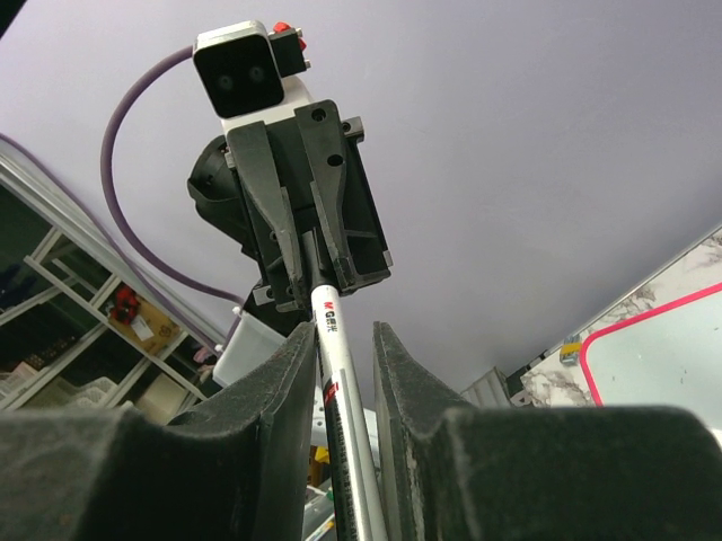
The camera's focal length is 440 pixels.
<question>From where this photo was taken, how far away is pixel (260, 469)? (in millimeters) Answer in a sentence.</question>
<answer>From the viewpoint of this photo, pixel (260, 469) is 65 millimeters away.</answer>
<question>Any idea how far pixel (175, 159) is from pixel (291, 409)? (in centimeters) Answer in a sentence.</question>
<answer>From pixel (175, 159) to pixel (291, 409) it is 66.4 centimeters.</answer>
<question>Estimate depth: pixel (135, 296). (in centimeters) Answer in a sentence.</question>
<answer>The depth of pixel (135, 296) is 209.3 centimeters.</answer>
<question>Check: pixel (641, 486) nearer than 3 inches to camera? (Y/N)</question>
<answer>Y</answer>
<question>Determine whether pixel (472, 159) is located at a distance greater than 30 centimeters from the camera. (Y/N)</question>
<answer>Y</answer>
